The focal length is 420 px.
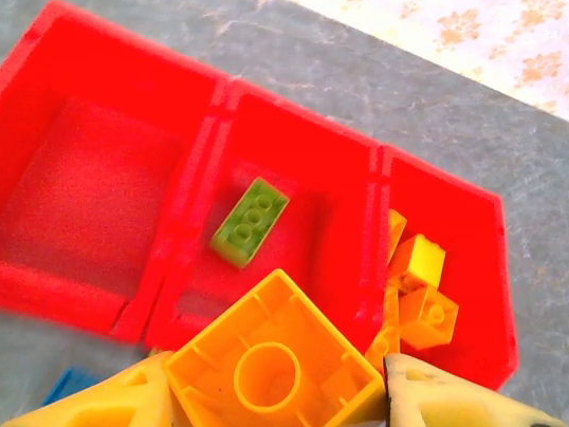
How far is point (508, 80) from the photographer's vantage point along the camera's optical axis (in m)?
0.589

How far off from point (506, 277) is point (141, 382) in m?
0.304

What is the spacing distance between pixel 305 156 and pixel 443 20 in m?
0.324

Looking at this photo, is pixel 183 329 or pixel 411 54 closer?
pixel 183 329

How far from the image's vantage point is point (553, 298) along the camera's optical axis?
1.446 feet

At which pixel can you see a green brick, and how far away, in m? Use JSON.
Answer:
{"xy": [250, 221], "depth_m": 0.309}

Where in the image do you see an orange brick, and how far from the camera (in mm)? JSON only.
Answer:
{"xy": [257, 361], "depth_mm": 82}

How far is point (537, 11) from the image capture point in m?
0.502

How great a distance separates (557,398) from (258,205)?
33.9 centimetres

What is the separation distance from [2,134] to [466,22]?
20.37 inches

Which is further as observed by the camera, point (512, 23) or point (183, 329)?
point (512, 23)

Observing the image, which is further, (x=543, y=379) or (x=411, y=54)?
(x=411, y=54)

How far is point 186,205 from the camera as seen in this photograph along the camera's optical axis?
0.767ft

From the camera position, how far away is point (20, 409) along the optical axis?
0.230m

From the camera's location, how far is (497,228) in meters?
0.331

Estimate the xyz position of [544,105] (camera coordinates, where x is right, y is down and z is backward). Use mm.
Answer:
(391, -163, -627)

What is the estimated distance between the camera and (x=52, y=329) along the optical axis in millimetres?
253

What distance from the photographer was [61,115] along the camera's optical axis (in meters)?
0.310

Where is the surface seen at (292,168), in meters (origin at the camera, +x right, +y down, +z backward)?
(0.007, -0.037, -0.349)
